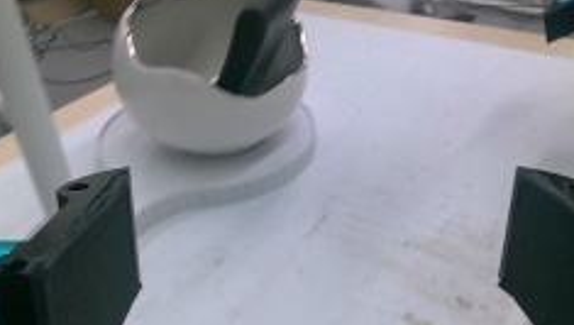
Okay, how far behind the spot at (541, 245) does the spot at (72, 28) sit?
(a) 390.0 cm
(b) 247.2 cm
b
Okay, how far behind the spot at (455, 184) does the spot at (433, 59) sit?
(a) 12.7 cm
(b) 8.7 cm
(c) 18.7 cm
c
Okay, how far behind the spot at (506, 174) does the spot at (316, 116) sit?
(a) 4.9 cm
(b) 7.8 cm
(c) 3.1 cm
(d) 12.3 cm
b
